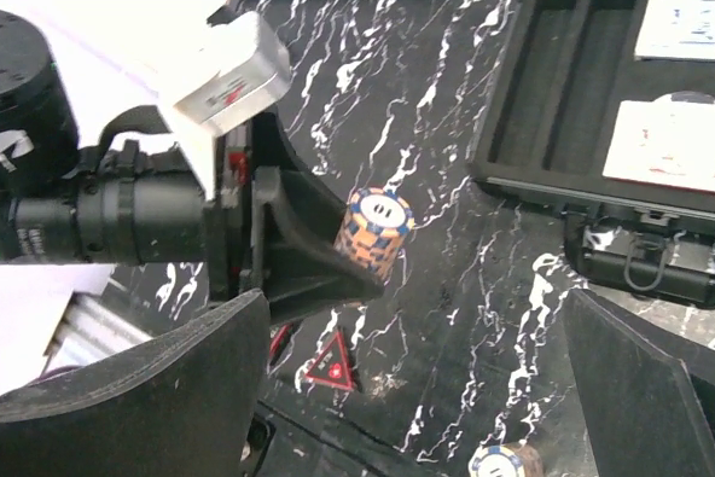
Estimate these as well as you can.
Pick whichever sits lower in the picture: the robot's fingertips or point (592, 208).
the robot's fingertips
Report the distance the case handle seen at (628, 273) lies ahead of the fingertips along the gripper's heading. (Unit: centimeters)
16.0 centimeters
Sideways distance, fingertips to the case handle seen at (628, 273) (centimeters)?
16.6 centimeters to the right
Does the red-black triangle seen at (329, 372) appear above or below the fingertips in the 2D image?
below
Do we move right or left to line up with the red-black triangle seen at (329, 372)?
left
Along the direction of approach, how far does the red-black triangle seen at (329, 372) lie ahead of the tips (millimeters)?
151 millimeters
